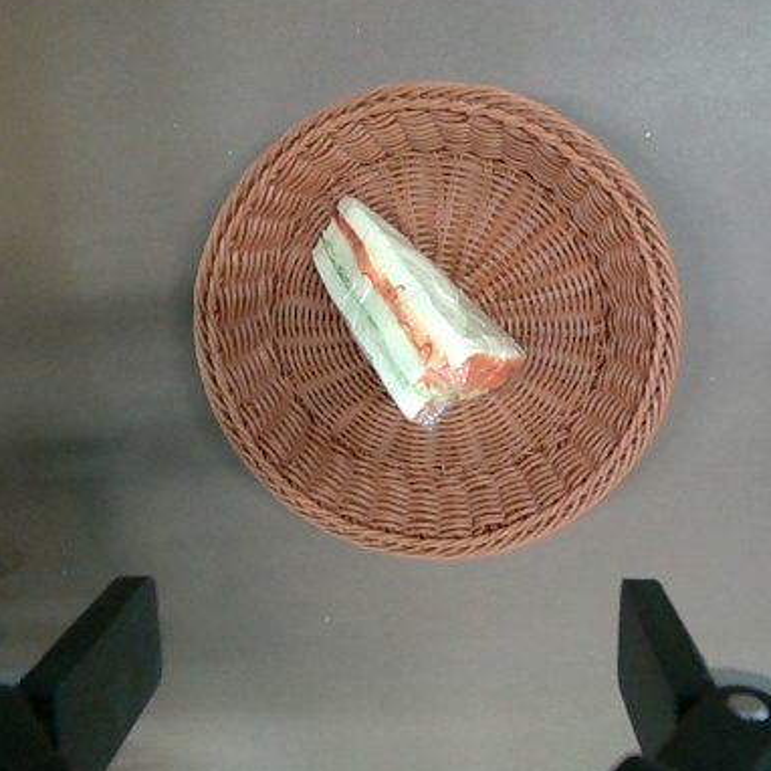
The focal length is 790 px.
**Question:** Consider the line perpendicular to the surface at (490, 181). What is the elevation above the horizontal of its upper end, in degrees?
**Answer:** 81°

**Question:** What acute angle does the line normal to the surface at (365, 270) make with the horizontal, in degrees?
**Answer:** 41°

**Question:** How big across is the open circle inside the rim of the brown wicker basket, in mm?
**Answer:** 273 mm

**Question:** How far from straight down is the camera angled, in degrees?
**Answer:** 18°

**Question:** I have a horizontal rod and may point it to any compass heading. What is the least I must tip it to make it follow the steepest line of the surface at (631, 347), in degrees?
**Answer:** 63°

